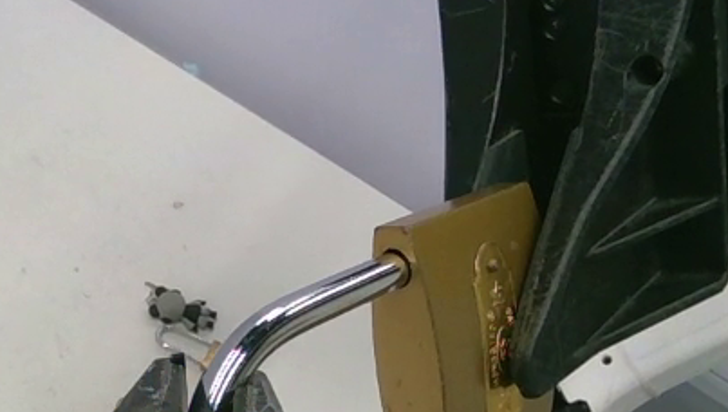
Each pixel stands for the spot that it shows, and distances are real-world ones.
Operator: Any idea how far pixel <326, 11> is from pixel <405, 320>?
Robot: Roughly 72.2 centimeters in a straight line.
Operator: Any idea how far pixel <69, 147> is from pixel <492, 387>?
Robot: Roughly 66.7 centimeters in a straight line.
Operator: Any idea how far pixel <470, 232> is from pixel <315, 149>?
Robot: Roughly 77.8 centimeters in a straight line.
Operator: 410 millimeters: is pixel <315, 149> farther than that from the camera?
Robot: yep
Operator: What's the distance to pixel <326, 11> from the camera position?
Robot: It's roughly 85.2 centimeters from the lens.
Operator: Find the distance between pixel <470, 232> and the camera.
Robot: It's about 17.8 centimeters away.
